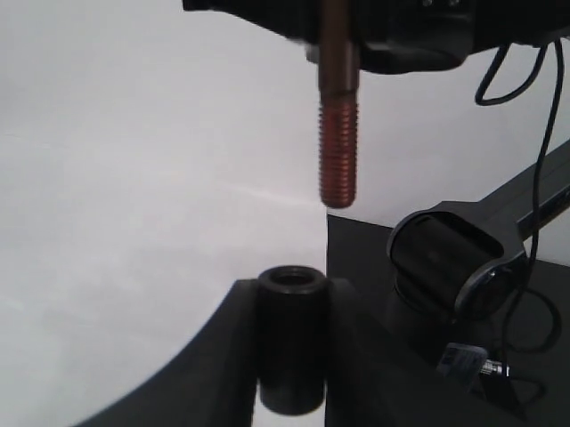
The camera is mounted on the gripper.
- range to the point at (204, 251) (centimeters): 55.9
- the point at (98, 45) observed depth (centimeters): 65.5
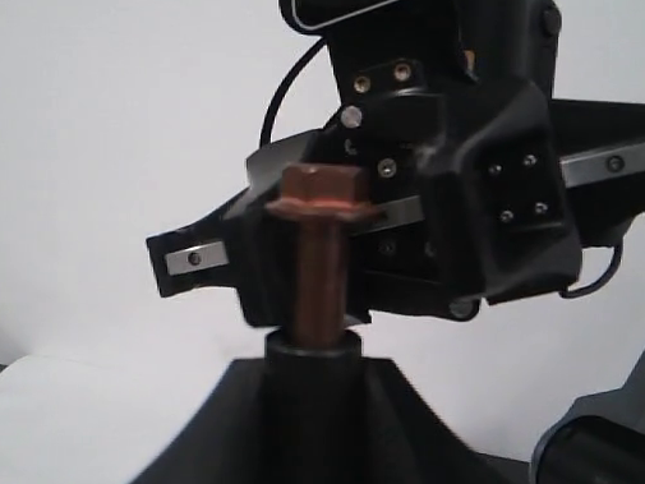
- range to the point at (105, 281) (centimeters): 81.9
- the point at (520, 333) observed depth (centimeters): 72.9
